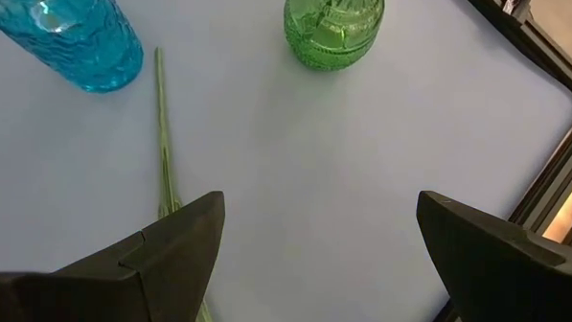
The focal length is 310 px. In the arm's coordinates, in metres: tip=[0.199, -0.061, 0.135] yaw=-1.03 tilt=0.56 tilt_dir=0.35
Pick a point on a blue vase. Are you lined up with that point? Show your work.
Blue vase: at (66, 28)
Going straight down, the gripper lands at: (291, 211)
Offset right in the image ≈ -0.135 m
Offset up in the image ≈ 0.098 m
Image right, in the arm's axes = (cos(yaw), sin(yaw)) = (cos(-1.03), sin(-1.03)) = (0.515, -0.857)
Image up, in the arm's axes = (-sin(yaw), cos(yaw)) = (0.857, 0.515)
Move = offset right * image right + offset up * image up = -0.135 * (0.515, -0.857) + 0.098 * (0.857, 0.515) = (0.014, 0.166) m
Target = tip + move = (0.199, -0.061) + (0.014, 0.166) = (0.213, 0.105) m
Distance to move = sqrt(0.014^2 + 0.166^2) = 0.167 m
Lined up (within 0.02 m)? 0.167 >= 0.02, so no
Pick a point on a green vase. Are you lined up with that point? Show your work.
Green vase: at (334, 23)
Going straight down, the gripper lands at: (291, 211)
Offset right in the image ≈ 0.021 m
Offset up in the image ≈ 0.120 m
Image right, in the arm's axes = (cos(yaw), sin(yaw)) = (cos(-1.03), sin(-1.03)) = (0.515, -0.857)
Image up, in the arm's axes = (-sin(yaw), cos(yaw)) = (0.857, 0.515)
Move = offset right * image right + offset up * image up = 0.021 * (0.515, -0.857) + 0.120 * (0.857, 0.515) = (0.114, 0.044) m
Target = tip + move = (0.199, -0.061) + (0.114, 0.044) = (0.313, -0.017) m
Distance to move = sqrt(0.114^2 + 0.044^2) = 0.122 m
Lined up (within 0.02 m)? 0.122 >= 0.02, so no
